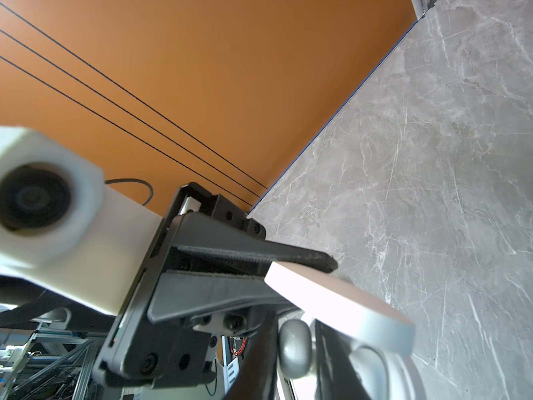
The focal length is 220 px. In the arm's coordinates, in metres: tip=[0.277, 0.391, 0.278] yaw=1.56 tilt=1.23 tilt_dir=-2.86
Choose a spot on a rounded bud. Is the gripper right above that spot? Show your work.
Rounded bud: at (294, 349)
Where the gripper would land: (437, 355)
Error right in the picture ≈ 0.007 m (measured parallel to the ground, though from here the point appears left of the landing spot)
Error up in the picture ≈ -0.011 m (measured parallel to the ground, though from here the point appears above the landing spot)
Picture right, in the arm's axes = (cos(yaw), sin(yaw)) = (cos(1.56), sin(1.56)) = (0.011, 1.000)
Picture up, in the arm's axes = (-sin(yaw), cos(yaw)) = (-1.000, 0.011)
Move = error right × picture right + error up × picture up = 0.007 × (0.011, 1.000) + (-0.011) × (-1.000, 0.011) = (0.011, 0.007) m
New position = tip + move = (0.277, 0.391) + (0.011, 0.007) = (0.288, 0.398) m
Distance to move = √(0.011² + 0.007²) = 0.013 m
Lined up (within 0.02 m)? 0.013 < 0.02, so yes
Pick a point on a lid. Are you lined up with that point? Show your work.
Lid: at (330, 301)
Where the gripper would land: (437, 355)
Error right in the picture ≈ 0.030 m (measured parallel to the ground, though from here the point appears left of the landing spot)
Error up in the picture ≈ -0.002 m
Picture right, in the arm's axes = (cos(yaw), sin(yaw)) = (cos(1.56), sin(1.56)) = (0.011, 1.000)
Picture up, in the arm's axes = (-sin(yaw), cos(yaw)) = (-1.000, 0.011)
Move = error right × picture right + error up × picture up = 0.030 × (0.011, 1.000) + (-0.002) × (-1.000, 0.011) = (0.002, 0.030) m
New position = tip + move = (0.277, 0.391) + (0.002, 0.030) = (0.279, 0.421) m
Distance to move = √(0.002² + 0.030²) = 0.030 m
Lined up (within 0.02 m)? 0.030 ≥ 0.02, so no
